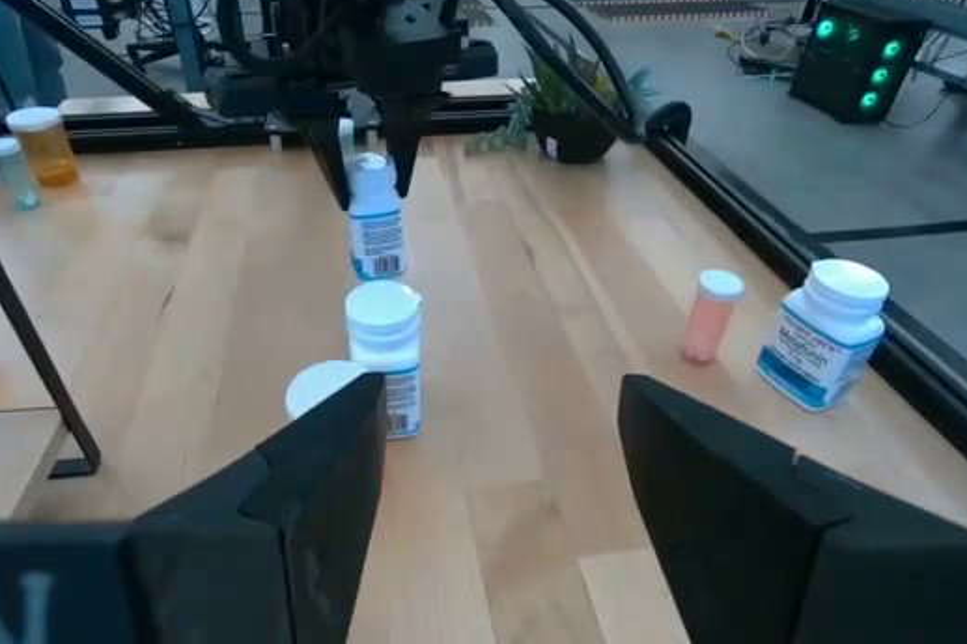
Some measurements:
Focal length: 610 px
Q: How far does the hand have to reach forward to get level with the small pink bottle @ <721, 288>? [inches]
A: 10.1 in in the pointing direction.
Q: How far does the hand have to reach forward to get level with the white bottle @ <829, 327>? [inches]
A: 8.8 in in the pointing direction.
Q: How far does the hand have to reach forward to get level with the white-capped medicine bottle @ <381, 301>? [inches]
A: 8.1 in in the pointing direction.
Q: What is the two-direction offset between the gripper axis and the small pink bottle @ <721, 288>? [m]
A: Shift 0.159 m right and 0.063 m down.
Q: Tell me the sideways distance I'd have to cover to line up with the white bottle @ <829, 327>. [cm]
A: About 20.9 cm right, I think.
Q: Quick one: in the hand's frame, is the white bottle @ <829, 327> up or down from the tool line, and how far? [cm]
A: Move the gripper 7.6 cm down.
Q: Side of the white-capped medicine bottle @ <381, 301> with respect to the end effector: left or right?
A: Going by the photo, left.
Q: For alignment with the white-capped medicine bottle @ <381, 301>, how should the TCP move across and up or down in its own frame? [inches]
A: Shift 1.8 in left and 2.1 in down.
